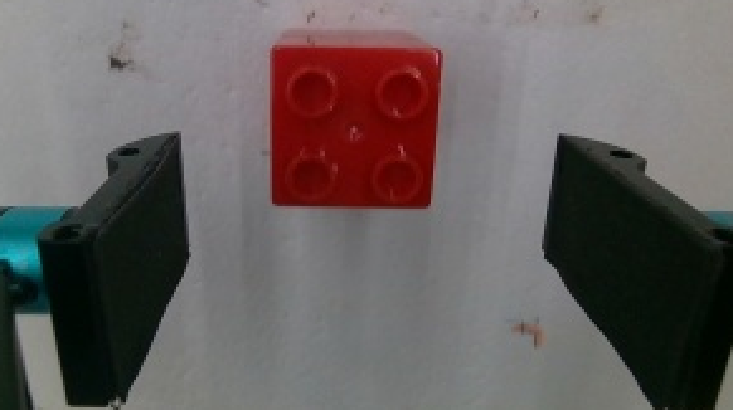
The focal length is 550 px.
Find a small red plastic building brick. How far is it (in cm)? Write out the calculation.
Location: (356, 116)
Endpoints: (270, 121), (437, 127)
Span in the image = √((437 − 270)² + (127 − 121)²) = 167 px
Actual span ≈ 3.3 cm
Depth = focal length × actual span ÷ span in the image = 550 × 3.3 ÷ 167 = 10.9 cm
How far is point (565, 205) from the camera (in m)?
0.101
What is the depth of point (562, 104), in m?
0.139
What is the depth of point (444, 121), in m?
0.140
